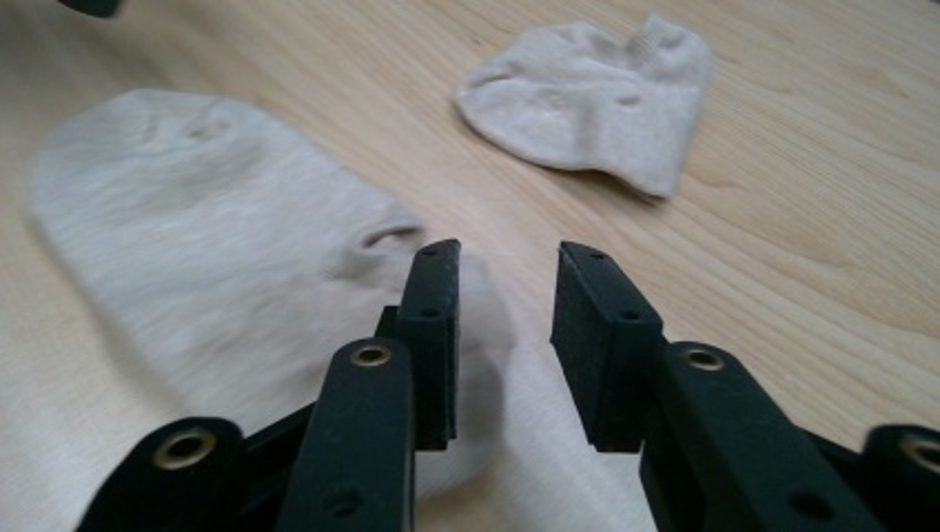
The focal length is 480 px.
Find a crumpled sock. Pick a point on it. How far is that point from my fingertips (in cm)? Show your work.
Where the fingertips would meet: at (507, 293), depth ≈ 11.2 cm
Crumpled sock: at (599, 94), depth ≈ 18.9 cm
Forward = object depth - fingertip depth = 18.9 - 11.2 = 7.7 cm
Right of the fingertips ≈ 4.2 cm
Down from the fingertips ≈ -7.4 cm
Straight-line distance = √(forward² + right² + down²) = √(7.7² + 4.2² + (-7.4)²) = 11.5 cm
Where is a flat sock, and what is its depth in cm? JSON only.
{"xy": [209, 256], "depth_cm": 14.3}
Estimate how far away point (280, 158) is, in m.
0.169
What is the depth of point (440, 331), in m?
0.072
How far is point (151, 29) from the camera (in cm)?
20.5
